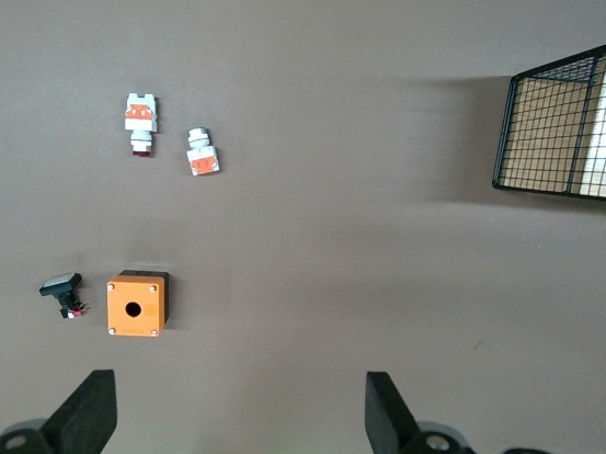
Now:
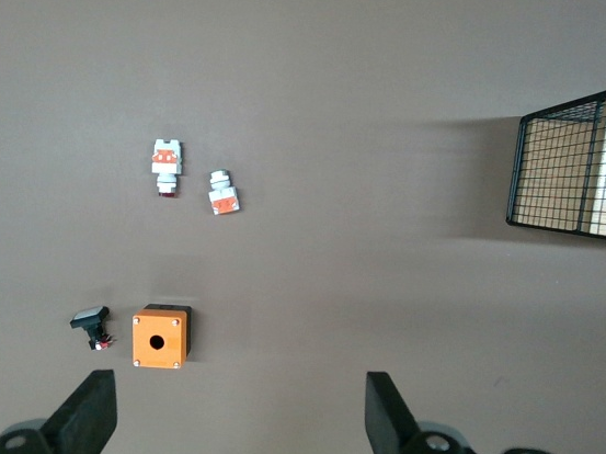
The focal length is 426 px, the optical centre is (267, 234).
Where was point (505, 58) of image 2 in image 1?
[499, 13]
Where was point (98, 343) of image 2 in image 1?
[70, 312]
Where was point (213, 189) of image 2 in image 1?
[191, 148]
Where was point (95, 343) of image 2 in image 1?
[68, 312]
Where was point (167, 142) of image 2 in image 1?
[141, 96]
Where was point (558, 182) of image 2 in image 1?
[548, 143]
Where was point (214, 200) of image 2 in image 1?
[192, 159]
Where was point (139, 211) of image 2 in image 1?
[112, 171]
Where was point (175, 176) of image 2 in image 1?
[151, 133]
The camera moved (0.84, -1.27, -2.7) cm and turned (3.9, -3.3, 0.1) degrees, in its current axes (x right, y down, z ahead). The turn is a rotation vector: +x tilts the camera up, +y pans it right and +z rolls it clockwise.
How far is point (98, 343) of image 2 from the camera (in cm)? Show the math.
Same point in image 1: (70, 312)
Lens distortion: small
Corrected for the turn = (70, 312) rotated by (-3.9, 3.3, -0.1) degrees = (97, 340)
Shift in y = 340 - 343 = -3 px, too small to triangulate
Estimated depth: about 66.5 cm
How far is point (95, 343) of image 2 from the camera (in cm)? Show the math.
Same point in image 1: (68, 312)
Lens distortion: small
Corrected for the turn = (68, 312) rotated by (-3.9, 3.3, -0.1) degrees = (95, 340)
Shift in y = 340 - 343 = -3 px, too small to triangulate
Estimated depth: about 66.4 cm
